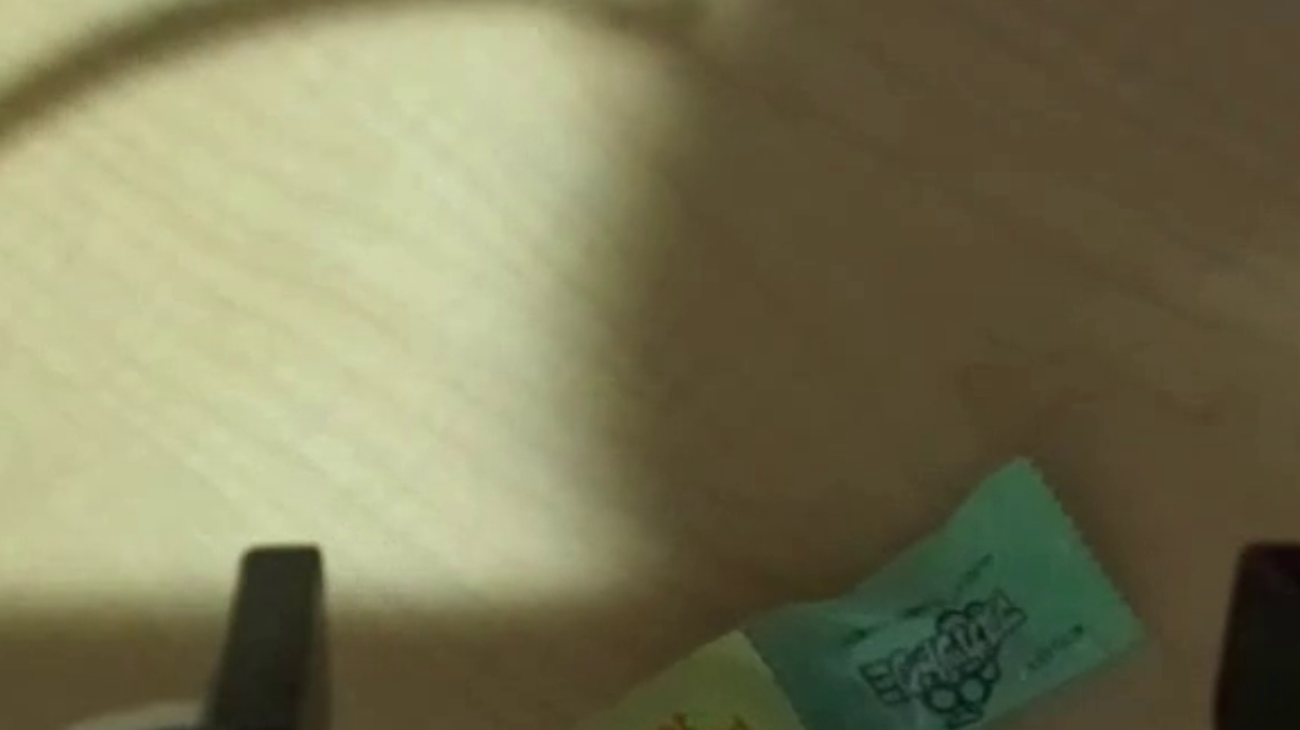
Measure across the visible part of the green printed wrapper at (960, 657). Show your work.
Physical span ~ 3.1 cm
Edges: (899, 558), (999, 718)
Span in pixels = sqrt((999 - 899)**2 + (718 - 558)**2) = 189 px
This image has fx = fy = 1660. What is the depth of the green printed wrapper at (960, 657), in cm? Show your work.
Distance from the camera = focal length * physical span / span in pixels = 1660 * 3.1 / 189 = 27.2 cm
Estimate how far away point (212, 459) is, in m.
0.301
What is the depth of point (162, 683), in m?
0.298
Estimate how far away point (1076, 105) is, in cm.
28.8
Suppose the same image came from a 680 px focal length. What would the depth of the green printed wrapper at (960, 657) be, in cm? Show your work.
Distance from the camera = focal length * physical span / span in pixels = 680 * 3.1 / 189 = 11.2 cm
